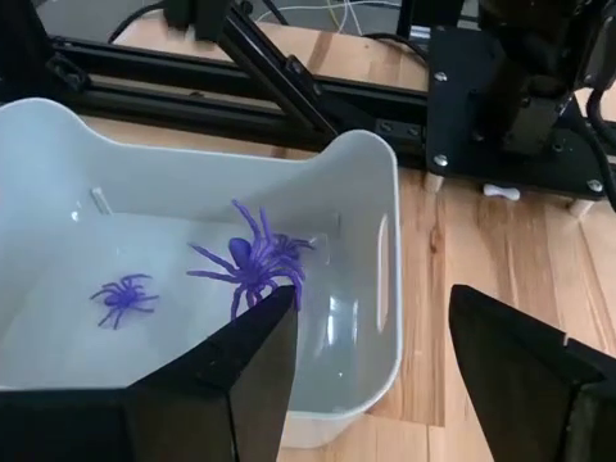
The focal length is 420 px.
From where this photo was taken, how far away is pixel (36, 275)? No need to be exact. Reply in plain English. Seen from the camera, pixel (36, 275) lies at a depth of 24 cm.
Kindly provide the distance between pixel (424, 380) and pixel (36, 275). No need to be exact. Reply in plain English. The distance of pixel (424, 380) from pixel (36, 275) is about 22 cm.
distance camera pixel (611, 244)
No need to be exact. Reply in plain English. Seen from the camera, pixel (611, 244) lies at a depth of 27 cm.
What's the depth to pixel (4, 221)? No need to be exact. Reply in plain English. The depth of pixel (4, 221) is 21 cm.
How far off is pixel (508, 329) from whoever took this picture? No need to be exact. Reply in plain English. Pixel (508, 329) has a depth from the camera of 8 cm.
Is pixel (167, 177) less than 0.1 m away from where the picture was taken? No.
